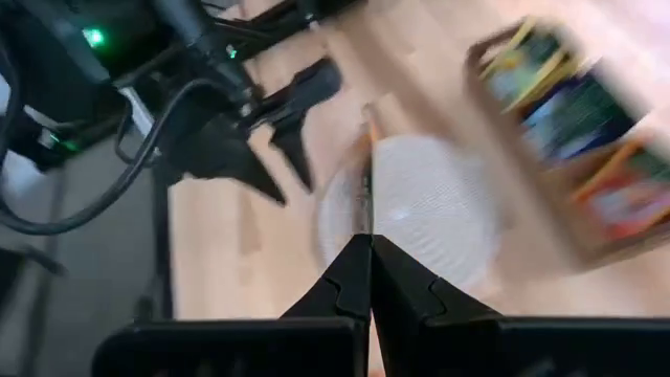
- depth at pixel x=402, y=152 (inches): 15.9
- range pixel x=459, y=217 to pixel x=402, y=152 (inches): 4.1
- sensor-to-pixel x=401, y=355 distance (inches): 2.8
